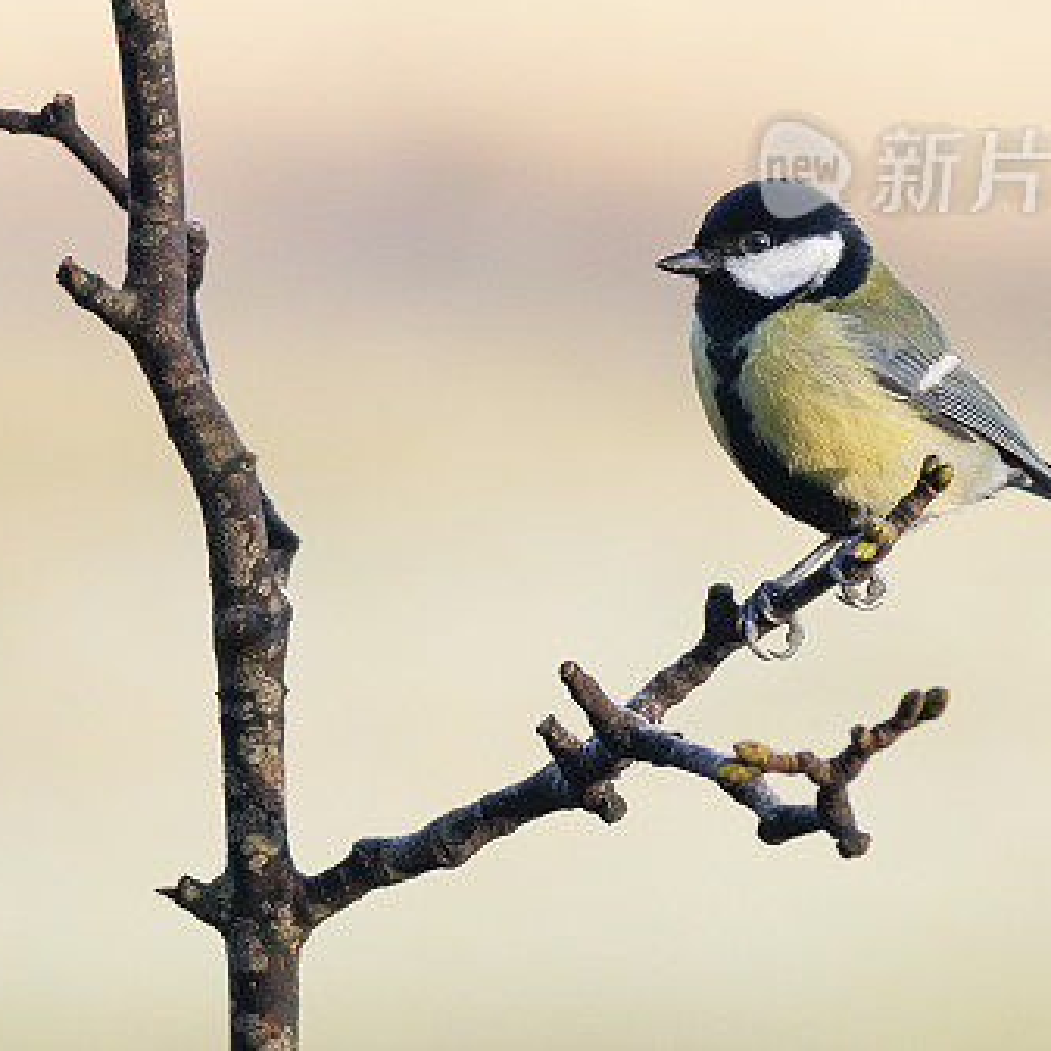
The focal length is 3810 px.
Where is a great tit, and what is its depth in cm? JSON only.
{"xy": [843, 375], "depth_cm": 92.8}
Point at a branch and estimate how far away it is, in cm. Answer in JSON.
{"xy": [659, 746], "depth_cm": 69.8}
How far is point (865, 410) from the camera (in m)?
0.92
